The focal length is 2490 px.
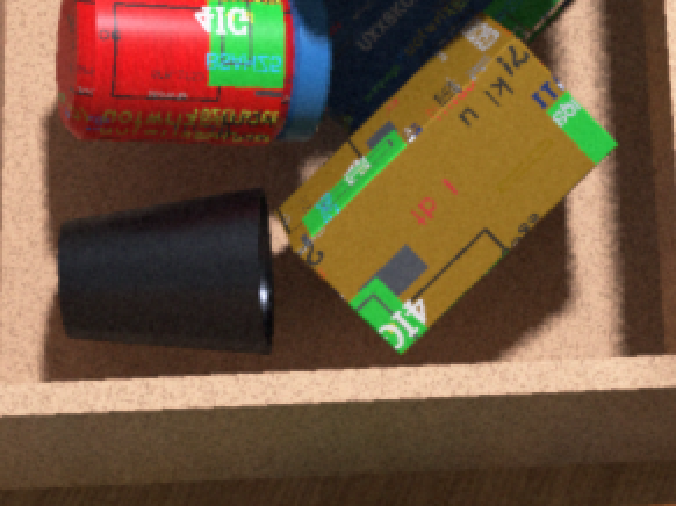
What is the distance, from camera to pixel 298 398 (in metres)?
0.91

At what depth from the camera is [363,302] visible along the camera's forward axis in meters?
0.97

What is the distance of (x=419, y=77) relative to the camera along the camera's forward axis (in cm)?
101.5

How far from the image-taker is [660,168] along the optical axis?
1.01m

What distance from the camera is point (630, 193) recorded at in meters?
1.05

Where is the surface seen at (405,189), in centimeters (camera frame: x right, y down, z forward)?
(2.6, -2.4, 95.8)

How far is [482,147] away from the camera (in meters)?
0.96

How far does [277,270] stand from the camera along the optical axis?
1053mm

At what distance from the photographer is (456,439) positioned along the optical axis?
975 mm

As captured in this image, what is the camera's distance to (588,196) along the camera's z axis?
1.05 metres
